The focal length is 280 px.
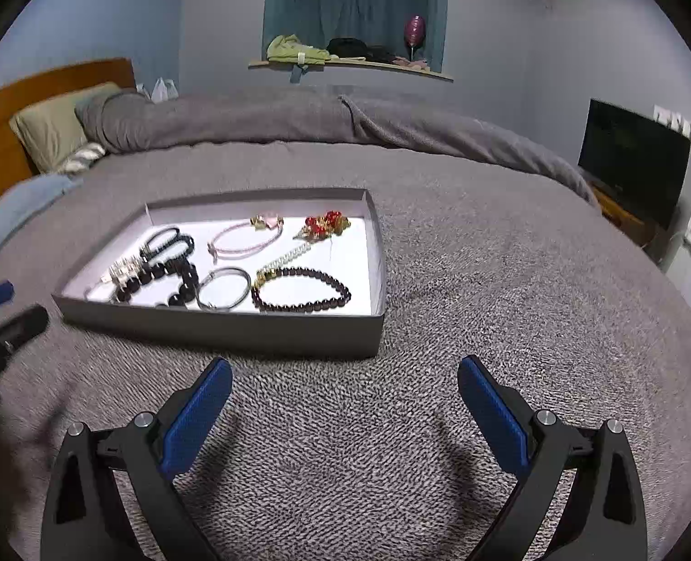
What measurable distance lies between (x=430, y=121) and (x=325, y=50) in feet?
5.823

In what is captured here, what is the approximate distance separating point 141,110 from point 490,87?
2.455 m

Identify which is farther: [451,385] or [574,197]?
[574,197]

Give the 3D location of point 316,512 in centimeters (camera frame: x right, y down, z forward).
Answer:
(-1.2, 9.9, 9.0)

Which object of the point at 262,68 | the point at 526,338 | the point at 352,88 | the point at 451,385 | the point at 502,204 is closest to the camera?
the point at 451,385

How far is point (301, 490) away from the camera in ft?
0.324

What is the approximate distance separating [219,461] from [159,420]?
6.3 centimetres

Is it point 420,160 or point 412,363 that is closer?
point 412,363

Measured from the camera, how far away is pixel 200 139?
66.2cm

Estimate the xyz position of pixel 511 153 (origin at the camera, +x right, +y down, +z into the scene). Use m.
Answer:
(0.456, -0.348, 0.617)

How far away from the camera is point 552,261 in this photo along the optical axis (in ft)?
0.874

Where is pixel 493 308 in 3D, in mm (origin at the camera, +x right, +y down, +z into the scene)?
(117, 22, 199)

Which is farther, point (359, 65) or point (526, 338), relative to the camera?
point (359, 65)

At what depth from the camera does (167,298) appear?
0.202m

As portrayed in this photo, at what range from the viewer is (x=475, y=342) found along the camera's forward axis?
17.2 centimetres

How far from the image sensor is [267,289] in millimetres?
211

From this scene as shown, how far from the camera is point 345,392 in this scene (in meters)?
0.142

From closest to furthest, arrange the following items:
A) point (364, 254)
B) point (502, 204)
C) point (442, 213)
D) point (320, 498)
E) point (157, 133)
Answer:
point (320, 498)
point (364, 254)
point (442, 213)
point (502, 204)
point (157, 133)

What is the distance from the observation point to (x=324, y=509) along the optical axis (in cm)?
9.1

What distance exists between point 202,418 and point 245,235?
0.750ft

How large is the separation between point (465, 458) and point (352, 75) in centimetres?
237.0

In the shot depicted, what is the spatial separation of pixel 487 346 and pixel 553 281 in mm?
145

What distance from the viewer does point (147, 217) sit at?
0.983 feet
